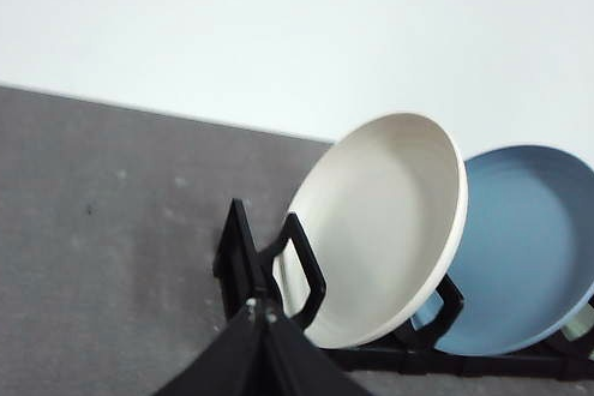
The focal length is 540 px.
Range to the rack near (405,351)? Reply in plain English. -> Roughly 453 millimeters from the viewpoint.
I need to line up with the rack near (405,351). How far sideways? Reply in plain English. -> 119 millimeters right, approximately.
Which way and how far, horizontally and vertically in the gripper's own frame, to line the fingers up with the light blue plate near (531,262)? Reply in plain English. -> The in-plane displacement from the gripper axis to the light blue plate near (531,262) amounts to 225 millimeters right and 130 millimeters down.
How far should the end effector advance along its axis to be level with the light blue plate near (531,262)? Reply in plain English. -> Around 297 millimeters forward.
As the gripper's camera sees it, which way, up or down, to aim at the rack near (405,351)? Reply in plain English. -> Shift down, then it points at the rack near (405,351).
